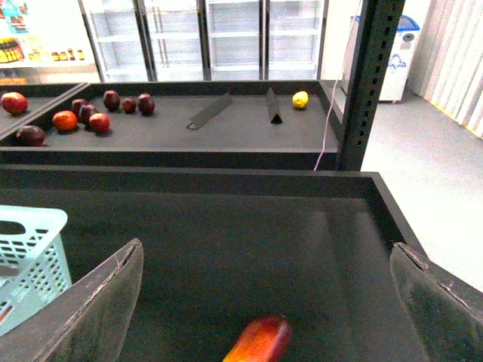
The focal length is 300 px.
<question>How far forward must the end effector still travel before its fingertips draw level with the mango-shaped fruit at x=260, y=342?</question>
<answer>Approx. 18.6cm.</answer>
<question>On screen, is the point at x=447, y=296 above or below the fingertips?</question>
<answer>Below.</answer>
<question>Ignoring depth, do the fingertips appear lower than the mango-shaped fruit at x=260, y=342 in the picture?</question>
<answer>No.</answer>
